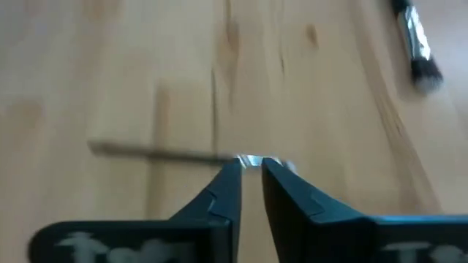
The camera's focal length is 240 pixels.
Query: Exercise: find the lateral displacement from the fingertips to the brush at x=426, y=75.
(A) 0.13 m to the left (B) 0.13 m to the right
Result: (B)
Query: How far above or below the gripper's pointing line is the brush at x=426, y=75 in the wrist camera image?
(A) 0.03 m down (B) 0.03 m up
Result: (B)
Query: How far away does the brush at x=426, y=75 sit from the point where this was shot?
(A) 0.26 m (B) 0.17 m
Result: (B)
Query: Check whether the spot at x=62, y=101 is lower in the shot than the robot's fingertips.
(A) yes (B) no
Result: (B)
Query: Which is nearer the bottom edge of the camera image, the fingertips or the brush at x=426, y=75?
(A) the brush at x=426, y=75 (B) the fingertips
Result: (B)
